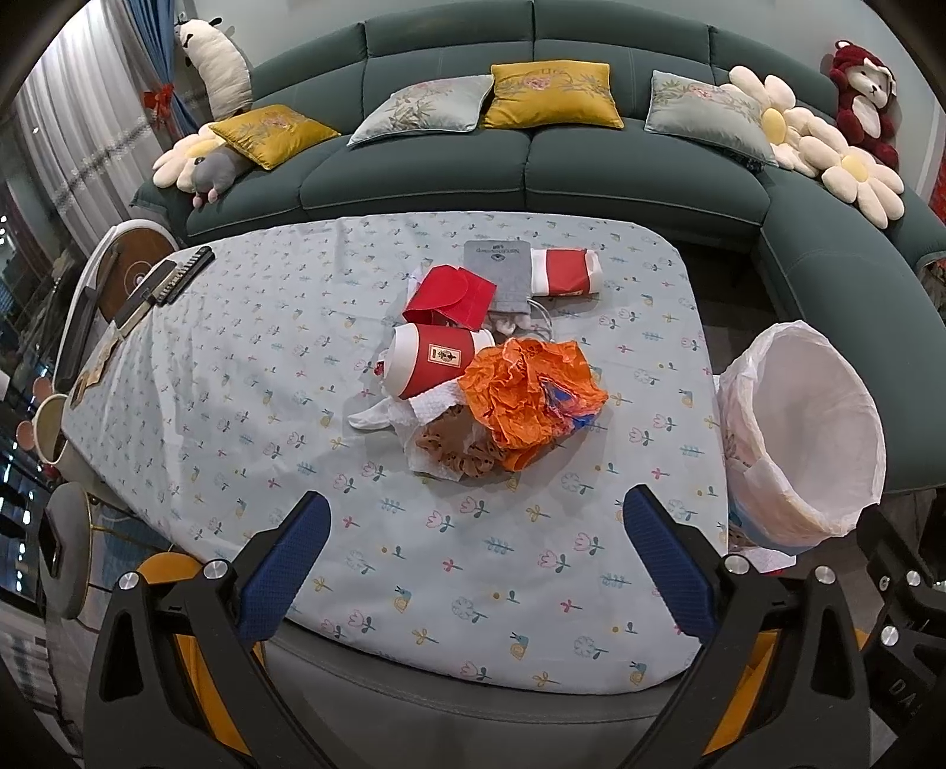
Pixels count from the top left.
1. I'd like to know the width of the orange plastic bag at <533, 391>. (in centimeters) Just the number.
8.2
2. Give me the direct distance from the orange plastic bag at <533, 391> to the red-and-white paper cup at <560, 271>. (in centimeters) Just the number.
19.4
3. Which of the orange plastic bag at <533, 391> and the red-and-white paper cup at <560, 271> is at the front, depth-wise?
orange plastic bag
